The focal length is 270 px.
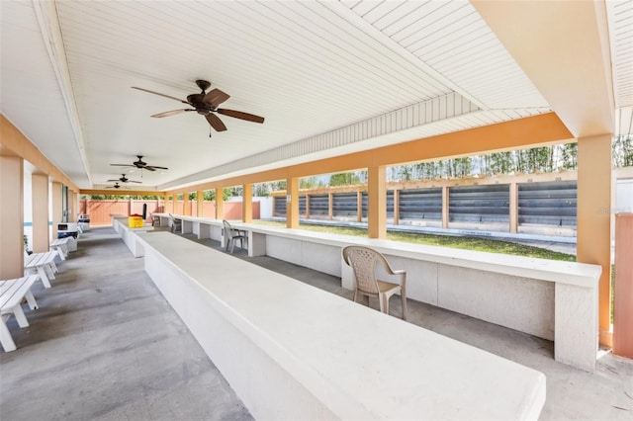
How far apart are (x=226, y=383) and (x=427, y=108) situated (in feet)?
12.0

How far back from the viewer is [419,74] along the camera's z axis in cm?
283

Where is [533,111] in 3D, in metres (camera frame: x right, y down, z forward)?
(2.43, -1.11, 3.00)

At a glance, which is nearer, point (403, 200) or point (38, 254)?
point (38, 254)

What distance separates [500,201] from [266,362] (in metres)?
9.64

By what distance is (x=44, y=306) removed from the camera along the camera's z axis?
3.64 meters

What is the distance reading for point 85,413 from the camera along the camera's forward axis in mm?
1732

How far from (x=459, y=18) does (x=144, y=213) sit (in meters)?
20.8

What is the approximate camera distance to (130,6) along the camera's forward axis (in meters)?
1.83

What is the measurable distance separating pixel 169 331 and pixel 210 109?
8.13 ft

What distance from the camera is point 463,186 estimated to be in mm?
9344

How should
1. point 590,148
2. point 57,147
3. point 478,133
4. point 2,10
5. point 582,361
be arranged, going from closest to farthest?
1. point 2,10
2. point 582,361
3. point 590,148
4. point 478,133
5. point 57,147

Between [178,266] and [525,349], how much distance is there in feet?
11.0

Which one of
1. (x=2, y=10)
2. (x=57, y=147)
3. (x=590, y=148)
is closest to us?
(x=2, y=10)

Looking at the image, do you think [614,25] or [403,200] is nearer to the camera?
[614,25]

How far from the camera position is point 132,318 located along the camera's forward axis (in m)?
3.19

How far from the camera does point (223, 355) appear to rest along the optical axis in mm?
2062

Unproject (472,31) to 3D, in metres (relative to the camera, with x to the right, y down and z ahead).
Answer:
(1.09, -1.26, 1.88)

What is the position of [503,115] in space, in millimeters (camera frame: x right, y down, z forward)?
(2216, -1128, 3176)

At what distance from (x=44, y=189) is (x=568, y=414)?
9.18 metres

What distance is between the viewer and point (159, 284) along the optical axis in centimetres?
417

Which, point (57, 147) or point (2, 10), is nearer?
point (2, 10)

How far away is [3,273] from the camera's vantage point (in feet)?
13.0
